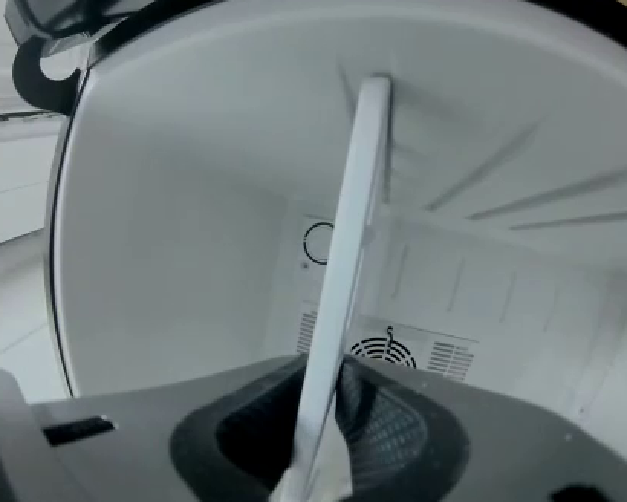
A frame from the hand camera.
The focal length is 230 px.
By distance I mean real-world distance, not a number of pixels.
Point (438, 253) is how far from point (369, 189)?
7.8 inches
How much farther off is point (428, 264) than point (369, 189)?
6.4 inches
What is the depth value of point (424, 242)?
9.1 inches
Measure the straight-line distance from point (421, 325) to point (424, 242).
3.7 inches
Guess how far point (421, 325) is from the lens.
9.4 inches
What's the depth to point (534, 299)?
8.0 inches
